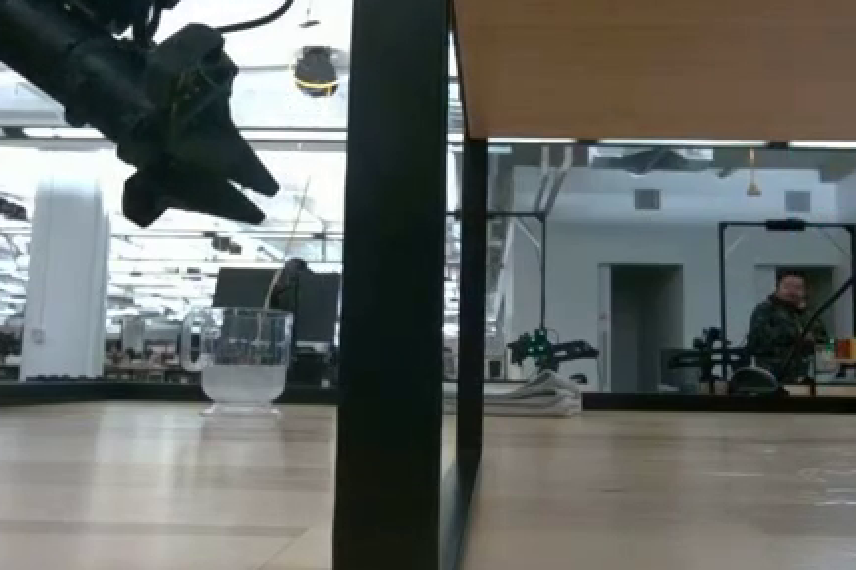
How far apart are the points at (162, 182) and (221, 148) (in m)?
0.069
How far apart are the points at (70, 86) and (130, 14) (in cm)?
7.7
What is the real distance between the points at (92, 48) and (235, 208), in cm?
13.7
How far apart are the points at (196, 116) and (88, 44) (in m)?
0.092
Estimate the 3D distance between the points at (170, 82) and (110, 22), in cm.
15.3
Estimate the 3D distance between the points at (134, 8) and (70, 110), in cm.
8.8
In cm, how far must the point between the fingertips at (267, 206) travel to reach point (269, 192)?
2.3
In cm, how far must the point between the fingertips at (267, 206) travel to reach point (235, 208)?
2.8
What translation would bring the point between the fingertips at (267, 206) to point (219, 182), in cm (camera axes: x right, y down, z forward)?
-4.1, -2.1, 1.3
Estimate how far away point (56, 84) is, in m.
0.437
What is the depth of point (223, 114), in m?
0.456
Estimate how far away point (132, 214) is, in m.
0.515
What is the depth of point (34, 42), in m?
0.427
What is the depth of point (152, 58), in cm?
38.5
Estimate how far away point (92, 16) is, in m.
0.465
